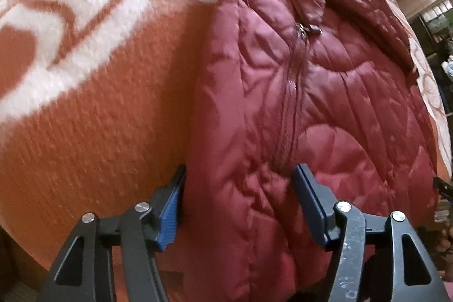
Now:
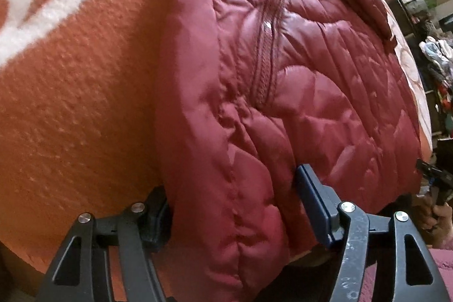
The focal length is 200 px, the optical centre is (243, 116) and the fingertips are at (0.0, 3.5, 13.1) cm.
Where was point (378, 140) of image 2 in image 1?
[392, 183]
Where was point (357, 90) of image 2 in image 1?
[374, 140]
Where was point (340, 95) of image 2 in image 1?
[357, 147]
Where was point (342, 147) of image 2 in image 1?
[353, 197]
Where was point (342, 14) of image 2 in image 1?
[365, 55]
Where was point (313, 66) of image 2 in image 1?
[334, 122]
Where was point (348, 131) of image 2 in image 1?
[361, 182]
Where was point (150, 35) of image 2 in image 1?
[181, 95]
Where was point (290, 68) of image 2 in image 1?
[311, 129]
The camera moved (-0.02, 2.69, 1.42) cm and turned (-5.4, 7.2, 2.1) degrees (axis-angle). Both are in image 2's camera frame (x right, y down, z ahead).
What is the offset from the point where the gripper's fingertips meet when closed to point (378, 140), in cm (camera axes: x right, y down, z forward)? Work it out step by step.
Match in image 1: (392, 183)
Lens distortion: too large to triangulate
Depth by eye ~ 18.7 cm
Right of the camera ~ 15.4 cm
Down from the camera ~ 2.8 cm
Offset = (right, down, depth) - fingertips = (15.4, 2.8, 18.7) - (0.0, 3.5, 13.1) = (15.4, -0.7, 5.6) cm
Between the fingers? no
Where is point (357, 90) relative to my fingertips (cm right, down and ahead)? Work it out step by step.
Match in image 1: (374, 140)
Lens distortion: too large to triangulate
Depth by eye ~ 16.9 cm
Right of the camera ~ 11.0 cm
Down from the camera ~ -2.5 cm
Offset = (right, down, depth) - fingertips = (11.0, -2.5, 16.9) - (0.0, 3.5, 13.1) = (11.0, -6.0, 3.8) cm
Between the fingers? no
